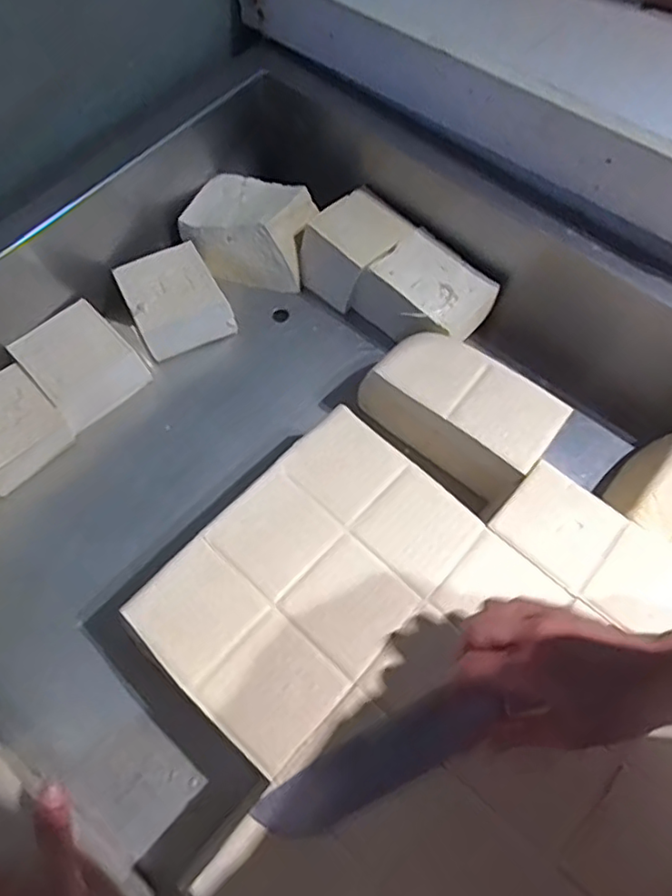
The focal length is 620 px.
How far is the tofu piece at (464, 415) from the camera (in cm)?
60.6
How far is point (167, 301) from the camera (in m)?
0.642
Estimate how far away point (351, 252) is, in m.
0.653
